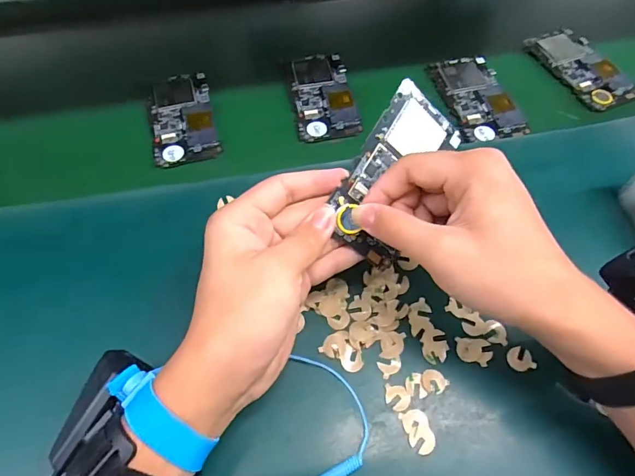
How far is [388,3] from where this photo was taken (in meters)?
0.961

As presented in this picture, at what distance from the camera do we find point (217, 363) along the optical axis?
22.5 cm

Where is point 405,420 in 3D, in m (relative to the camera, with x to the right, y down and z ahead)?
(0.062, 0.127, 0.299)

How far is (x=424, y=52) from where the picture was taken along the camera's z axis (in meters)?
0.986

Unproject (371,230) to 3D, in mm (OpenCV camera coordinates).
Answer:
(35, -5, 276)

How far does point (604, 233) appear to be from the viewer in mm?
379

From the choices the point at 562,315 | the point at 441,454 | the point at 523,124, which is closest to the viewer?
the point at 562,315

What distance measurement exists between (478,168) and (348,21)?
2.960ft

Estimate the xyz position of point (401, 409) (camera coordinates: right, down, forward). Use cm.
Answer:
(5.9, 12.1, 30.2)

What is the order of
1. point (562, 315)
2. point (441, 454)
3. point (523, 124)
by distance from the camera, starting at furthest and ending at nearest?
point (523, 124), point (441, 454), point (562, 315)

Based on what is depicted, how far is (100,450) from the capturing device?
21.5cm

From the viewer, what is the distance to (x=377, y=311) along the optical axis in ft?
1.098

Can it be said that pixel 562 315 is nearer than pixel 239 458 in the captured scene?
Yes

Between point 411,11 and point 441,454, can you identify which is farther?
point 411,11

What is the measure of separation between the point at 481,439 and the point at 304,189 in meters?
0.210

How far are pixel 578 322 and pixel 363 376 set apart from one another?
14.9 centimetres

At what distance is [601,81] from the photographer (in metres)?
0.468

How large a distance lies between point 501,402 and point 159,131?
0.390 meters

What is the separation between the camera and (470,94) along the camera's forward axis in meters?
0.453

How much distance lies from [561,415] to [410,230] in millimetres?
181

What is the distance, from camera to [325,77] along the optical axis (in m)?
0.473
